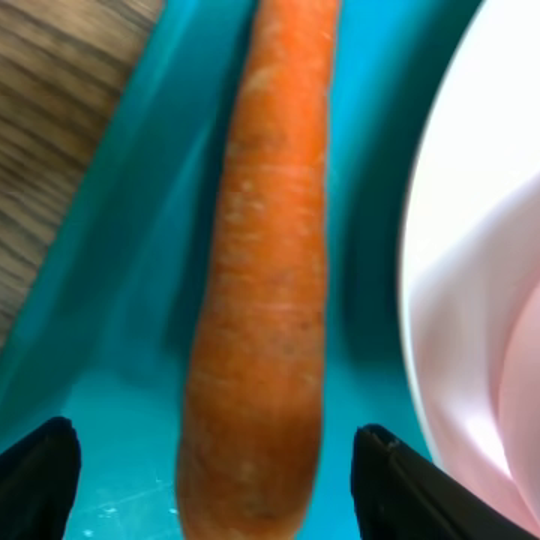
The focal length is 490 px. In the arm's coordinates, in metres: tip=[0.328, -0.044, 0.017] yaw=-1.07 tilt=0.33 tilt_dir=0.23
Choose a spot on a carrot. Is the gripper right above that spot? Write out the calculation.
Carrot: pixel (251, 437)
Going straight down, the gripper lands at: (212, 443)
Error right in the image ≈ 0.006 m
Error up in the image ≈ 0.007 m
Image right, in the arm's axes = (cos(yaw), sin(yaw)) = (cos(-1.07), sin(-1.07)) = (0.480, -0.877)
Image up, in the arm's axes = (-sin(yaw), cos(yaw)) = (0.877, 0.480)
Move = error right × image right + error up × image up = 0.006 × (0.480, -0.877) + 0.007 × (0.877, 0.480) = (0.009, -0.002) m
Goal = tip + move = (0.328, -0.044) + (0.009, -0.002) = (0.337, -0.046) m
Distance to move = √(0.009² + (-0.002)²) = 0.009 m
Lined up (within 0.02 m)? 0.009 < 0.02, so yes
